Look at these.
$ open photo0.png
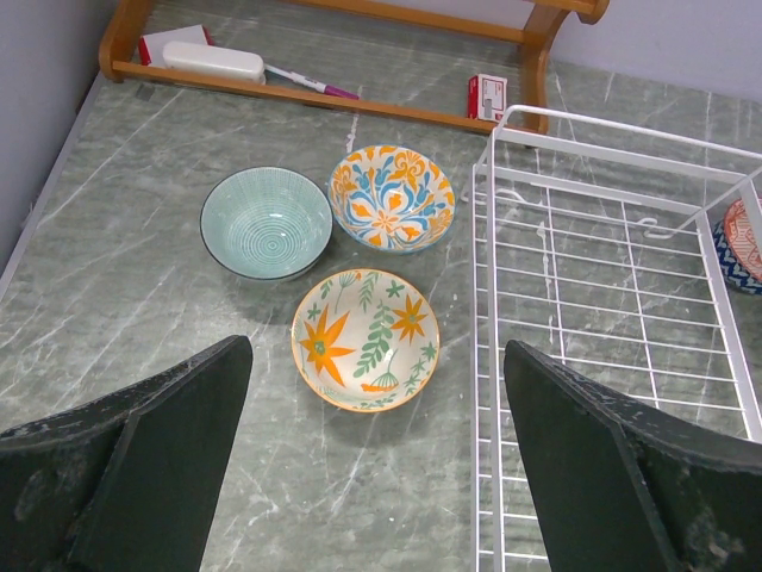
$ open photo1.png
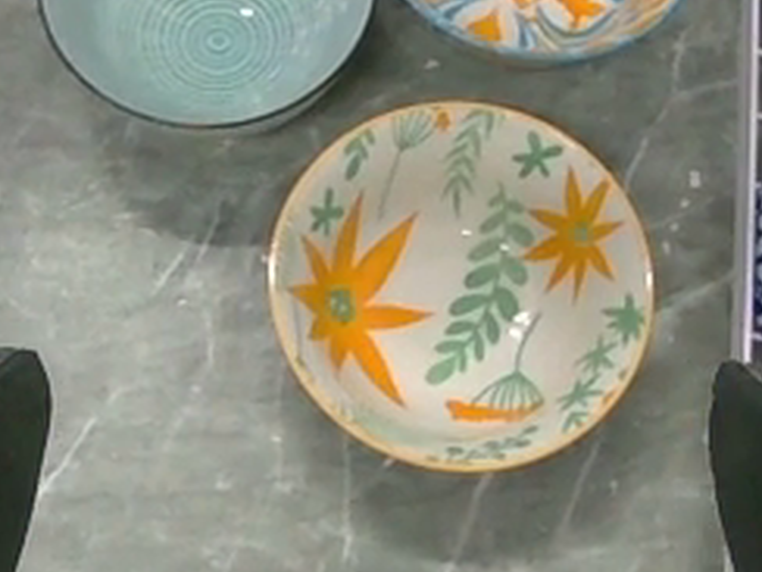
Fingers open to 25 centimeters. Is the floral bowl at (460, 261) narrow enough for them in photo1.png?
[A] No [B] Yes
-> [B] Yes
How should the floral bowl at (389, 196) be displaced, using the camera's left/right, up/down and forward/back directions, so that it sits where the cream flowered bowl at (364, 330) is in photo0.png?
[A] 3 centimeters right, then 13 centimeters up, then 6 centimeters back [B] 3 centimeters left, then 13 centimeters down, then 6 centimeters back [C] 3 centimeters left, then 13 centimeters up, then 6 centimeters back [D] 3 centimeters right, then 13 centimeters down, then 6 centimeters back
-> [B] 3 centimeters left, then 13 centimeters down, then 6 centimeters back
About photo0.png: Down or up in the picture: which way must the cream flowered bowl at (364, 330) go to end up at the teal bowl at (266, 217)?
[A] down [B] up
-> [B] up
